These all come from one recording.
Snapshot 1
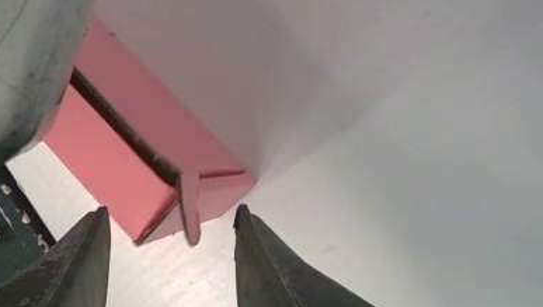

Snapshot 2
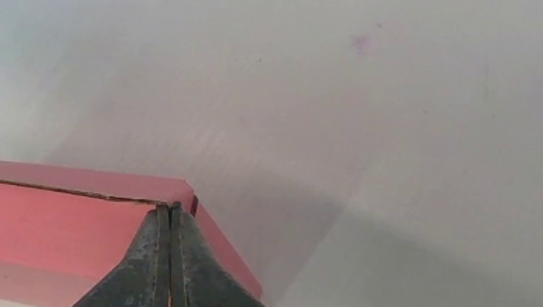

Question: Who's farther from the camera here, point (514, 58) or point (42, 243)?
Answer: point (514, 58)

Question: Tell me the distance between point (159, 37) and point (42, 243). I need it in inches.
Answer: around 6.4 inches

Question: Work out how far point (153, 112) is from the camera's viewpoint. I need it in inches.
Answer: around 10.9 inches

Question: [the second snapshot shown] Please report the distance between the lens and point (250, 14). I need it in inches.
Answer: around 11.6 inches

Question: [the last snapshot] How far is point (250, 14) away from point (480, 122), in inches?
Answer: around 4.5 inches

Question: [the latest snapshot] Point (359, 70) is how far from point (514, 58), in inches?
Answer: around 2.3 inches

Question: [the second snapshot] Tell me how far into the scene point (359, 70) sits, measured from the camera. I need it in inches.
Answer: around 10.5 inches

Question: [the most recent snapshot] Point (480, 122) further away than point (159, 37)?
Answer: nope

